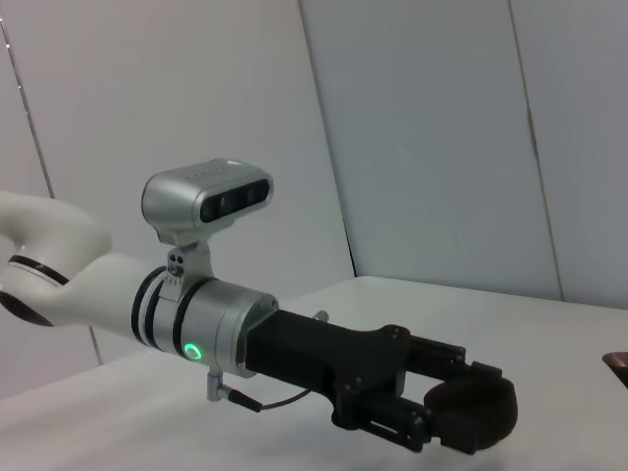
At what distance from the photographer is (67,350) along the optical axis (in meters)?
0.808

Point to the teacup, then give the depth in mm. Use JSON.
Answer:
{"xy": [471, 411], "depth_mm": 334}

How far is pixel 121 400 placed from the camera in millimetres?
670

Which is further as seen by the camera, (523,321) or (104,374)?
(104,374)

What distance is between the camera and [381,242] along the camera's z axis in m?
0.940

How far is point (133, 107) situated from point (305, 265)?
339mm

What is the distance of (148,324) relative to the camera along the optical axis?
0.406 metres

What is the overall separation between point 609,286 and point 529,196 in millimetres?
123

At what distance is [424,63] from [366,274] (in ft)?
1.200

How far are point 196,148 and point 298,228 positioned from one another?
0.197 meters

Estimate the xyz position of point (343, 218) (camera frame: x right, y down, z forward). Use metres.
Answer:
(0.047, -0.028, 1.005)

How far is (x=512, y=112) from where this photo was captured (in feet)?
2.186

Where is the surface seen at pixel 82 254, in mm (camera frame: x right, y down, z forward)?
(-164, 14, 451)

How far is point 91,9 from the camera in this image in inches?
32.01

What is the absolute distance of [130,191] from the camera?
84.5 centimetres

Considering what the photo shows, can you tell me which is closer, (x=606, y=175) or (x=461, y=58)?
(x=606, y=175)

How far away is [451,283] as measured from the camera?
0.829 metres

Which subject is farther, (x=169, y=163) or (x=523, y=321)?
(x=169, y=163)
